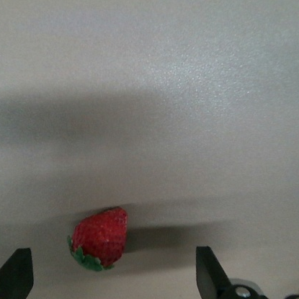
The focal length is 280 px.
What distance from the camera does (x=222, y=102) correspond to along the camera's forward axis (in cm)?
15.9

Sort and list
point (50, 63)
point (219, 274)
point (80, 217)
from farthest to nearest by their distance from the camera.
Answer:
point (80, 217) > point (50, 63) > point (219, 274)

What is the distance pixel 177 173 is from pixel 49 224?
0.277ft

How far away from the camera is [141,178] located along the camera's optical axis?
0.165m

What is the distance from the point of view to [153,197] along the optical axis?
0.168 meters

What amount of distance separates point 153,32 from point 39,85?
6.9 centimetres

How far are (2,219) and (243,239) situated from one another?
0.489 feet

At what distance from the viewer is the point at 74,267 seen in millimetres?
175

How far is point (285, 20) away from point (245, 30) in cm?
2.1

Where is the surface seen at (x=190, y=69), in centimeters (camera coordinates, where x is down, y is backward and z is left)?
(-4.4, -15.4, -2.2)

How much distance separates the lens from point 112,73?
0.152 meters

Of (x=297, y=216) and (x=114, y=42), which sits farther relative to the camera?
(x=297, y=216)

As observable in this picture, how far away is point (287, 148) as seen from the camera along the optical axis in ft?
0.546

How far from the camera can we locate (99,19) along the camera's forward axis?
14.6 cm

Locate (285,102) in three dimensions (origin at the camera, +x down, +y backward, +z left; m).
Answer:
(-0.026, -0.161, -0.076)

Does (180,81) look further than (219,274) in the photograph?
Yes

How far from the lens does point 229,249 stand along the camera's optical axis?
177 mm
